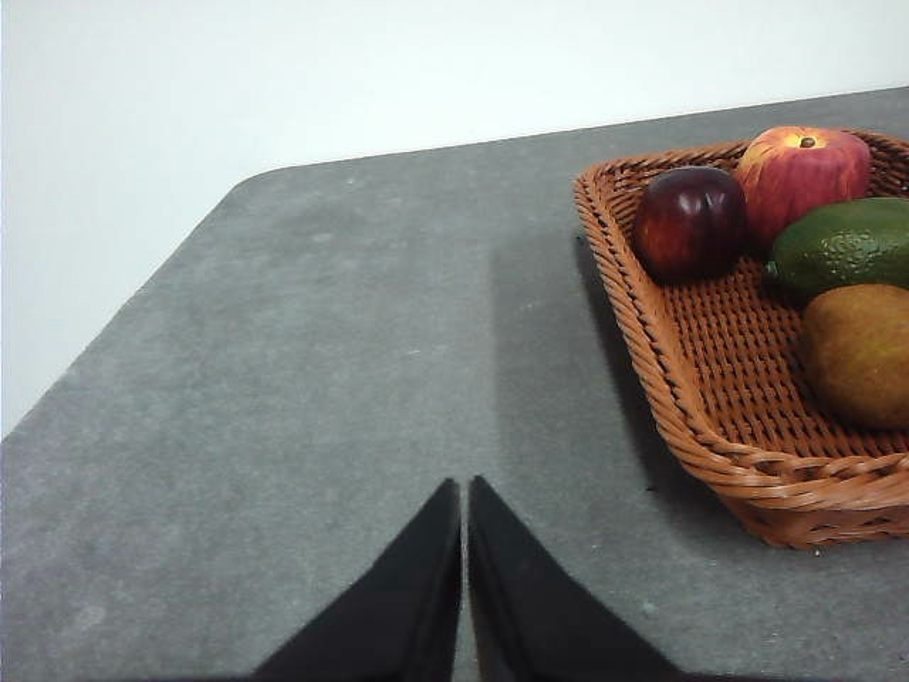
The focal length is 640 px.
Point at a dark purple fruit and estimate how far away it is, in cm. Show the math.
Pixel: (692, 222)
Opposite edges: (690, 166), (690, 282)
Span in the image = 282 - 166 = 116 px
Physical span ≈ 6.3 cm
Distance from the camera = focal length * physical span / span in the image = 640 * 6.3 / 116 = 34.8 cm
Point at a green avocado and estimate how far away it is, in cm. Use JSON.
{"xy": [847, 246], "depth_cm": 30.6}
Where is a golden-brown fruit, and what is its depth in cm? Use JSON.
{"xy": [861, 353], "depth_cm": 24.0}
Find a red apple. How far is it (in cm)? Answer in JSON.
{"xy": [804, 168], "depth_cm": 34.1}
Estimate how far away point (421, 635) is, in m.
0.079
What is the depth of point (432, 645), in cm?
8.8
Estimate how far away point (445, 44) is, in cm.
64.8
